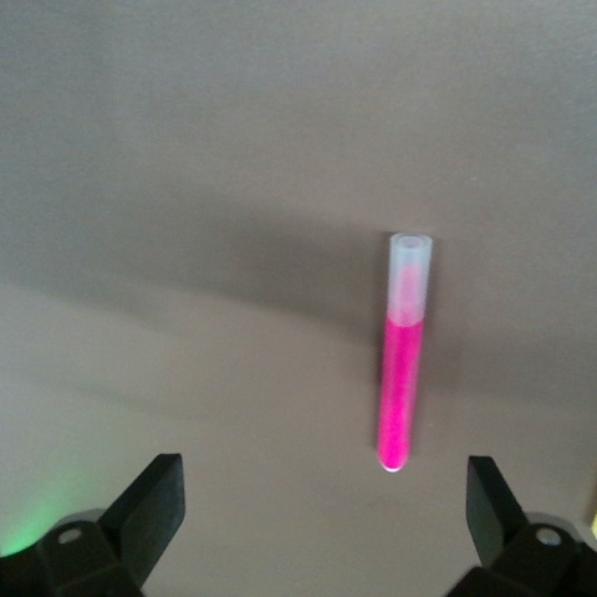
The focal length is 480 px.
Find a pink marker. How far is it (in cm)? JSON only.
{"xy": [411, 249], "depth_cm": 18.2}
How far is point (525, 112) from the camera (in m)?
0.154
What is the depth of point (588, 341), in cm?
20.0
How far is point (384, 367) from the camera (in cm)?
21.9
